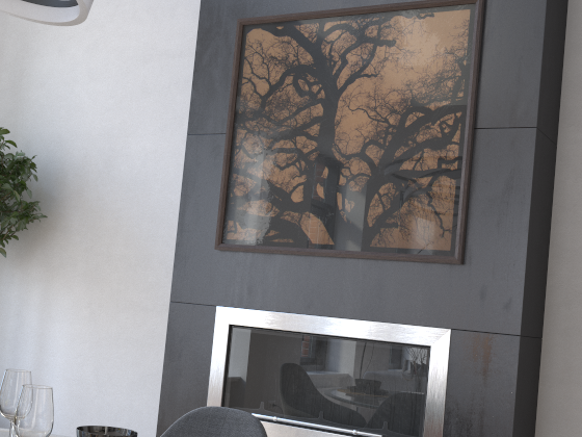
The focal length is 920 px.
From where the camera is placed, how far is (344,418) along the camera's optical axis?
139 inches

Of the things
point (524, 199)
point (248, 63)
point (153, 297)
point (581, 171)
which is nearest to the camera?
point (524, 199)

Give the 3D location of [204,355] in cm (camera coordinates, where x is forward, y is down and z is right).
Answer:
(384, 57, -36)

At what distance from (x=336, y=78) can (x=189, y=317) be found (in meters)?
1.17

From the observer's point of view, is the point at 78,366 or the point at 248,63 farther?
the point at 78,366

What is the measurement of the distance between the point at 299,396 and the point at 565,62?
1.64 metres

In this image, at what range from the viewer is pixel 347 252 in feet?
11.7

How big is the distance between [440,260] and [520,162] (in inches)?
17.5

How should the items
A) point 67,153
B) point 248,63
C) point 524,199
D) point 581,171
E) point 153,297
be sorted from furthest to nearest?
point 67,153 > point 153,297 > point 248,63 > point 581,171 > point 524,199

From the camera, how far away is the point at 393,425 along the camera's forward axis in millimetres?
3426

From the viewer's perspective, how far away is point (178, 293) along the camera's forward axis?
394 cm

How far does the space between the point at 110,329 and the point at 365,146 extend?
1.69 meters

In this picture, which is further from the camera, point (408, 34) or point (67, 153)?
point (67, 153)

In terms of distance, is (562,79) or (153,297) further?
(153,297)

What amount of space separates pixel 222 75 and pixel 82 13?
6.21ft

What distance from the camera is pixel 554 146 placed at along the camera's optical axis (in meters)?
3.57

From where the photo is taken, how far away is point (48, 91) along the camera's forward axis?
193 inches

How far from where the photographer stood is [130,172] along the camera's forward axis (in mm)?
4565

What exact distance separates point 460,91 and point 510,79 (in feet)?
0.59

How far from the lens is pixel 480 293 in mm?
3334

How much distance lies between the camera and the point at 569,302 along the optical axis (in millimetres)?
3502

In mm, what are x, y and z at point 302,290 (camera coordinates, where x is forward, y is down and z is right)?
(3666, 287, 46)

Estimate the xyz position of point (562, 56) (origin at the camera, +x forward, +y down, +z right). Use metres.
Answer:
(3.62, -0.61, 1.03)
